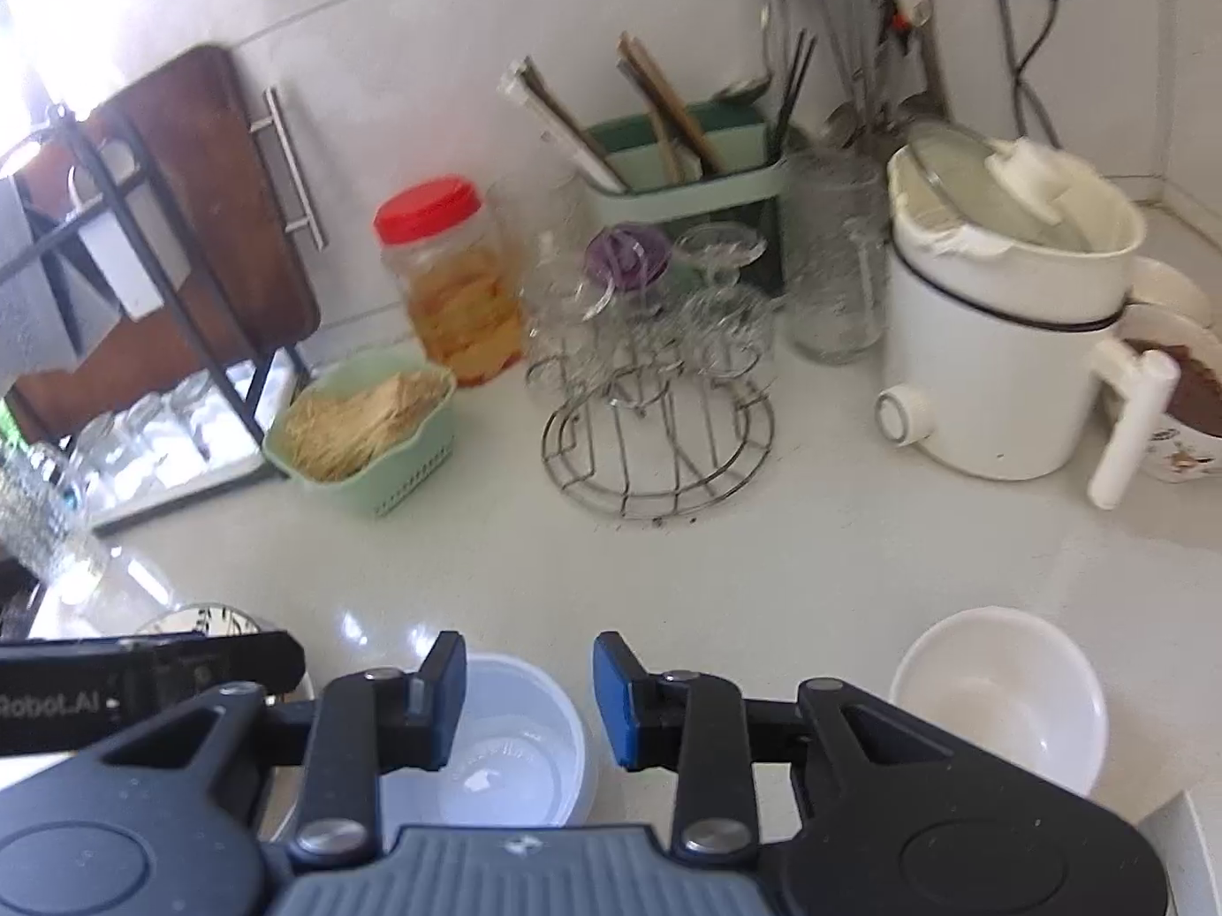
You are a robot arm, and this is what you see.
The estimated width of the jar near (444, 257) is 9.1 centimetres.
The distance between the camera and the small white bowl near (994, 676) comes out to 26.2 centimetres.
